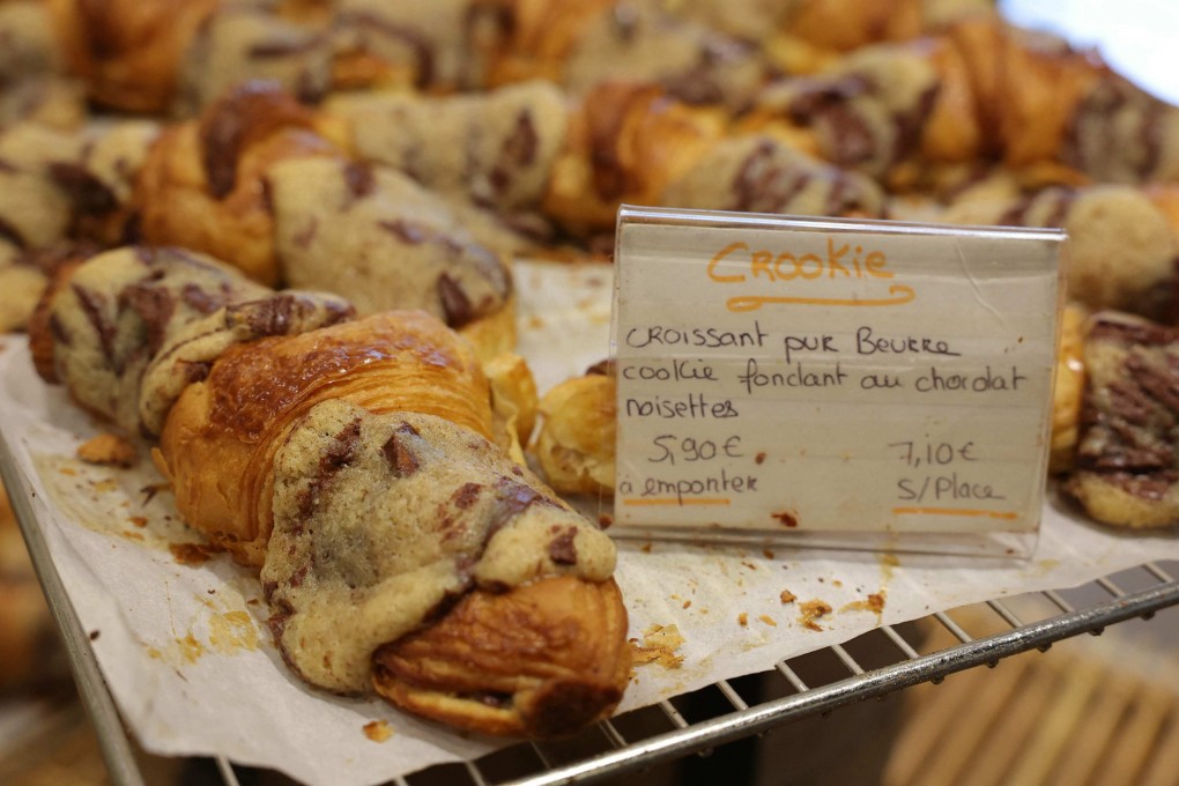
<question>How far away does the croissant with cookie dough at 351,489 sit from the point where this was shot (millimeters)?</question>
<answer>From the viewpoint of this photo, the croissant with cookie dough at 351,489 is 335 mm away.</answer>
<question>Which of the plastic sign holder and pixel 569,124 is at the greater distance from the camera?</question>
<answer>Between the plastic sign holder and pixel 569,124, the one lying at greater depth is pixel 569,124.</answer>
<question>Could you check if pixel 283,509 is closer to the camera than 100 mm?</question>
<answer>No.</answer>
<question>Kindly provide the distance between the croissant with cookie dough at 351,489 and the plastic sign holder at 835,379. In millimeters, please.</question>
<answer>The direct distance between the croissant with cookie dough at 351,489 and the plastic sign holder at 835,379 works out to 115 mm.</answer>
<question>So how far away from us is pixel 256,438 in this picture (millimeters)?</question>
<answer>The picture puts pixel 256,438 at a depth of 348 mm.</answer>
